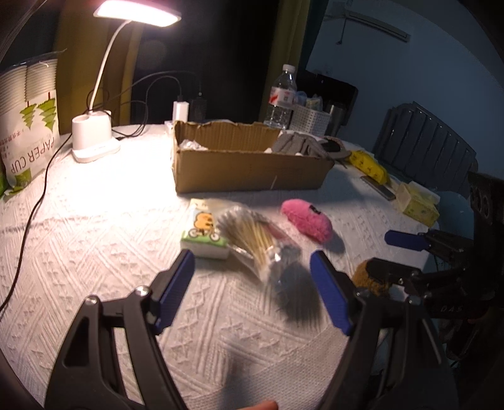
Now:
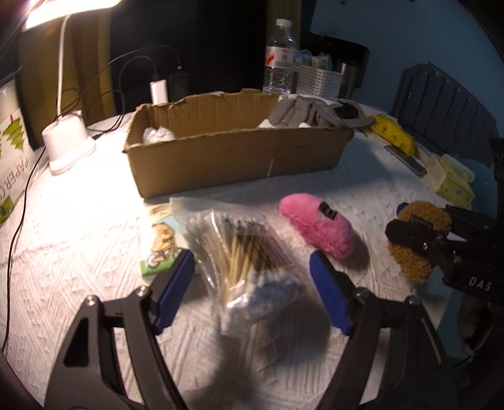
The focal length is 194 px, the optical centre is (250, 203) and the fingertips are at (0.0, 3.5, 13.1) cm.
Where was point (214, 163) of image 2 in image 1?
[237, 173]
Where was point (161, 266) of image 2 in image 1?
[199, 238]
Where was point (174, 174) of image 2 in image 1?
[207, 177]
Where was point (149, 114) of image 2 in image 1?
[181, 129]
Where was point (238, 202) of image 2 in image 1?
[250, 204]
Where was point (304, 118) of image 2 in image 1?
[299, 149]
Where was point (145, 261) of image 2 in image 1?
[187, 233]
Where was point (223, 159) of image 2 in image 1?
[244, 171]
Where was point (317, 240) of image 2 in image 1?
[308, 228]
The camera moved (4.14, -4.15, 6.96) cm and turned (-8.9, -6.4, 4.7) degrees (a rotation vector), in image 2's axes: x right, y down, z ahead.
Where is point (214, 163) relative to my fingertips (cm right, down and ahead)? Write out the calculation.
Same point in image 1: (237, 173)
Lens distortion: small
Without the rotation = (237, 173) rotated by (8.9, 6.4, -4.7) degrees = (255, 142)
Disparity in x = 255 - 214 = 41 px
Pixels from centre = 255 - 250 = 5 px
Depth = (focal length * move right - pixels from centre * move ahead) / disparity = (194 * 4.14 - 5 * 6.96) / 41 = (803.16 - 34.8) / 41 = 768.36 / 41 = 18.7 cm
Right of the camera ~ -3.6 cm
Down from the camera ~ -4.0 cm
From the fingertips = (right, down, depth) - fingertips = (-3.6, -4.0, 18.7) - (0.0, 3.5, 13.1) = (-3.6, -7.5, 5.6) cm
Would closing now pinch that exact spot? no
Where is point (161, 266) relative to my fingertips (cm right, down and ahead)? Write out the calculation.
Same point in image 1: (199, 238)
Lens distortion: too large to triangulate
Estimated depth ~ 11.3 cm
Right of the camera ~ -5.9 cm
Down from the camera ~ 4.2 cm
From the fingertips = (right, down, depth) - fingertips = (-5.9, 4.2, 11.3) - (0.0, 3.5, 13.1) = (-5.9, 0.7, -1.8) cm
Would closing now pinch that exact spot? no
